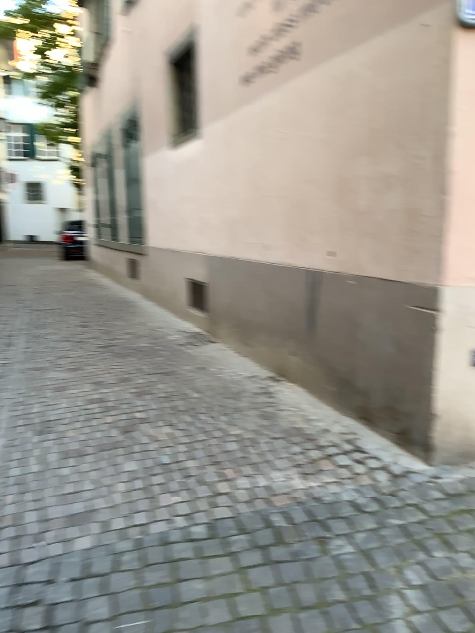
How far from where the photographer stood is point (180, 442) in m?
3.06

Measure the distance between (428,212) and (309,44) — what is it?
4.66 ft

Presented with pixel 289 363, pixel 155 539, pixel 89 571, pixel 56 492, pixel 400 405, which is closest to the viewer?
pixel 89 571

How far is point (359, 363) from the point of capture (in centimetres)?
318

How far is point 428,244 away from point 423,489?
3.85ft

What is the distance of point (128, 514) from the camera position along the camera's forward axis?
234 cm

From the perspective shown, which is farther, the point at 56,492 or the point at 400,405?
the point at 400,405

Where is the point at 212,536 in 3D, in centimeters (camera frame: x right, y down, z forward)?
(-10, 93, 216)

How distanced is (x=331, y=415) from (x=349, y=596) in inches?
63.4

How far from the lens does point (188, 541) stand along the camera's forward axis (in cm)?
213

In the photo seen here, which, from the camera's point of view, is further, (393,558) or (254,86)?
(254,86)

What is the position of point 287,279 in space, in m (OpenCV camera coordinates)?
(0.37, -0.22, 3.87)

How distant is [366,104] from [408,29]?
1.52 ft

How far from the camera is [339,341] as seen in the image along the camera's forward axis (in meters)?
3.35

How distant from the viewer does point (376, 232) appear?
2.94 m

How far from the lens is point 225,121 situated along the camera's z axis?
455 centimetres

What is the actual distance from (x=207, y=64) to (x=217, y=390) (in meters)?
3.02

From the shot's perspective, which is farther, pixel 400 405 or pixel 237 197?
pixel 237 197

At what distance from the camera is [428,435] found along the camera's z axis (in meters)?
2.73

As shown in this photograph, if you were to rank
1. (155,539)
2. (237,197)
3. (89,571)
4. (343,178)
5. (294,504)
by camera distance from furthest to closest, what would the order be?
1. (237,197)
2. (343,178)
3. (294,504)
4. (155,539)
5. (89,571)

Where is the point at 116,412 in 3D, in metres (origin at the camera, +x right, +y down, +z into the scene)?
(-0.81, 0.70, 3.54)

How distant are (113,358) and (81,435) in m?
1.58

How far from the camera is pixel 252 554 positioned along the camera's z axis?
203 centimetres
